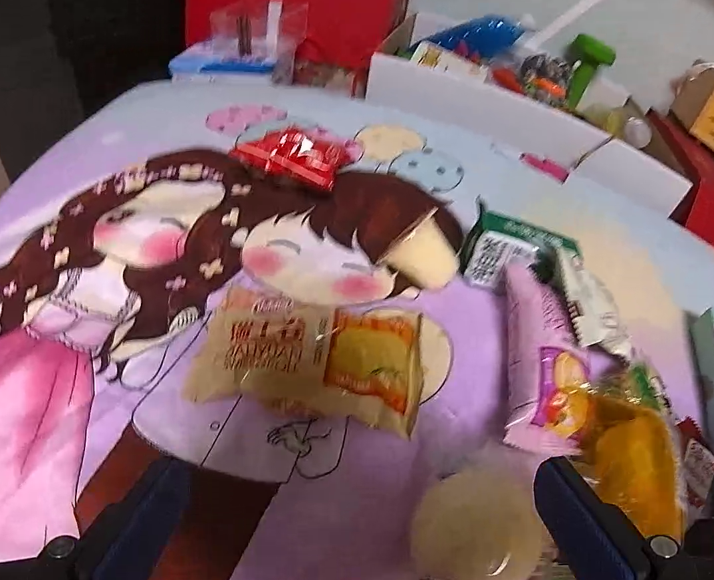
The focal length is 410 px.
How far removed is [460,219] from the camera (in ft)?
0.941

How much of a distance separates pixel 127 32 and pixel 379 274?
0.520m

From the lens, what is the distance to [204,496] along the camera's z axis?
0.502ft

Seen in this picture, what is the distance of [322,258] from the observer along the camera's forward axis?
24.1 cm

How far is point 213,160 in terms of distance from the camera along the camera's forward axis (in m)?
0.288

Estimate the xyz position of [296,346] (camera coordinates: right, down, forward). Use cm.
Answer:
(-2.5, 2.4, 16.8)

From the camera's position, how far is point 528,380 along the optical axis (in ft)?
0.573

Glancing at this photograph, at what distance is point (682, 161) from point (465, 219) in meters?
0.449

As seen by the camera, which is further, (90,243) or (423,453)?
(90,243)

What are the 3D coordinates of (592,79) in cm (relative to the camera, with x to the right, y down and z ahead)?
(41.2, -39.2, 57.3)

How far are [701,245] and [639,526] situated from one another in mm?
419

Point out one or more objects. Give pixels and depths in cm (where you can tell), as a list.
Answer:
- pink packet (544,344): 18.5 cm
- red wrapper (294,154): 25.2 cm
- orange-and-cream cake roll packet (308,362): 16.8 cm
- clear-wrapped round pale cake (471,535)
- green-and-white packet (510,245): 22.7 cm

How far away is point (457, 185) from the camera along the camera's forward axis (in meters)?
0.313

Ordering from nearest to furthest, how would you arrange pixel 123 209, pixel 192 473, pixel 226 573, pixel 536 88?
pixel 226 573 → pixel 192 473 → pixel 123 209 → pixel 536 88

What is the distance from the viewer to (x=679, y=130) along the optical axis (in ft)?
1.664

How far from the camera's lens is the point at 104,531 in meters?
0.061

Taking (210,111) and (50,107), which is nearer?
(210,111)

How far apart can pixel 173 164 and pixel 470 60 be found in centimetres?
47.8
